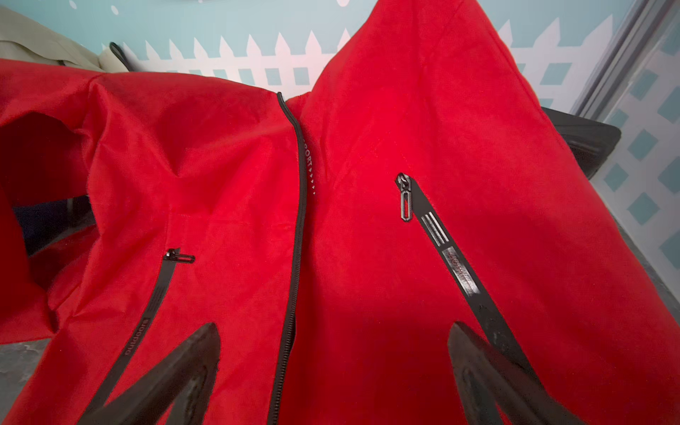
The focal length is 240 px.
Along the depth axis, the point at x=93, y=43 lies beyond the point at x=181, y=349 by 451 millimeters.
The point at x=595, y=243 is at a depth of 129 millimeters.
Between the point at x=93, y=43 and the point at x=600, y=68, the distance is 962 millimeters.
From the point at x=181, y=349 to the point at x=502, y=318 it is 190 millimeters.
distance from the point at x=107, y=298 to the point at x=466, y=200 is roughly 350 millimeters
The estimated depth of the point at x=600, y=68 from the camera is 352 millimeters.
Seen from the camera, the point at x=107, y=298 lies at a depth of 244 millimeters.
